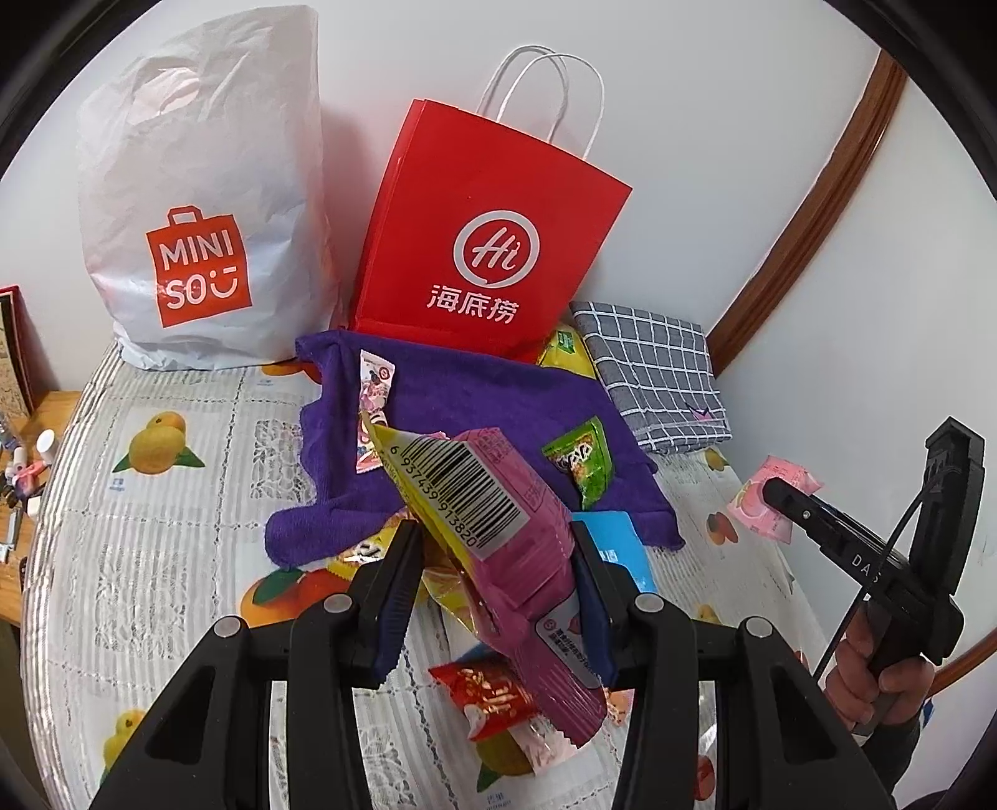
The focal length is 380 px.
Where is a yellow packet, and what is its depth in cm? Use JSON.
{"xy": [566, 352], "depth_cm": 48.2}
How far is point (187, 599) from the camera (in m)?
0.17
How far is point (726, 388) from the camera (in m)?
0.71
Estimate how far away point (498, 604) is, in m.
0.09
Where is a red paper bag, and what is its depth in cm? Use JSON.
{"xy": [490, 223], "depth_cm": 30.9}
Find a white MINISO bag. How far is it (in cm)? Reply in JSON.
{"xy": [205, 226], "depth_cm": 19.2}
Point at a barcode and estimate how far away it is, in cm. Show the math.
Location: (452, 476)
Edge pixels: (418, 437), (506, 541)
Size in pixels = sqrt((506 - 418)**2 + (541 - 437)**2) = 136 px
True size ~ 3.7 cm
Depth = focal length * true size / size in pixels = 380 * 3.7 / 136 = 10.3 cm
